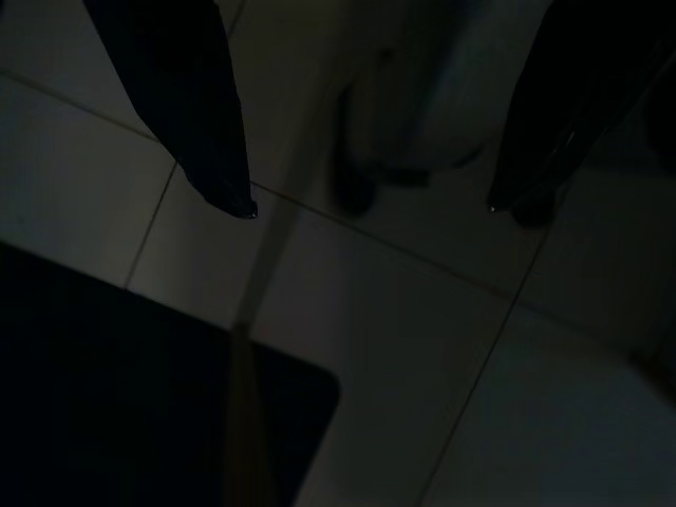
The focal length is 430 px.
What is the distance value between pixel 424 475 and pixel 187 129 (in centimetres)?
70.4

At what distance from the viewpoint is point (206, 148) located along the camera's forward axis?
3.17 inches

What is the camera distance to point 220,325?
0.630m

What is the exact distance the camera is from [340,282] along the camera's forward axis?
25.21 inches

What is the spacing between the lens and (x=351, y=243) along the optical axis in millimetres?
641

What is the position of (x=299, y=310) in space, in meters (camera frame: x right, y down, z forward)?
(-0.057, 0.090, 0.626)

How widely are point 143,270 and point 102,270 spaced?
53 mm

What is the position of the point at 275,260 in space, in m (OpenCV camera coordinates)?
(-0.094, 0.018, 0.637)

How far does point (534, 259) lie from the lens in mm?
650

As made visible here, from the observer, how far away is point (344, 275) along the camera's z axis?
2.121 feet

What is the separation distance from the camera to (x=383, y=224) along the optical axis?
63.0 cm

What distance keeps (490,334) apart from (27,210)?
0.703m

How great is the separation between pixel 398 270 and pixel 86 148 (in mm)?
484

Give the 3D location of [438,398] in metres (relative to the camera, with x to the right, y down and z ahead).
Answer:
(0.153, 0.229, 0.651)

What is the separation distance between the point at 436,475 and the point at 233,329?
38.1 centimetres

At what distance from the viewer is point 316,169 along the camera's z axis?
0.629 metres

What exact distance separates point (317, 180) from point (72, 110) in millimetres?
357

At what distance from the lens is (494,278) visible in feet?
2.117
